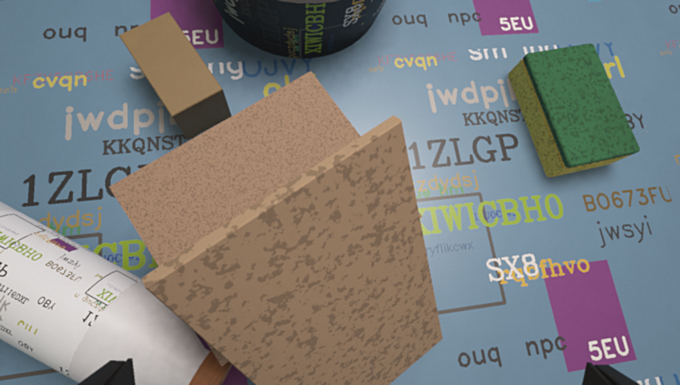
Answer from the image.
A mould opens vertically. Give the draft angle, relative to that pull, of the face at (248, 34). around 9°
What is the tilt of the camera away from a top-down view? around 17°
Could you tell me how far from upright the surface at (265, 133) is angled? around 90°
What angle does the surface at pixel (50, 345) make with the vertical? around 62°
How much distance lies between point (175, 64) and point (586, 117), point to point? around 28.4 cm
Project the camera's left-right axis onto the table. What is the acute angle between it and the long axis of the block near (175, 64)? around 55°
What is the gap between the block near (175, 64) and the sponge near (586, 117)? around 21.9 cm
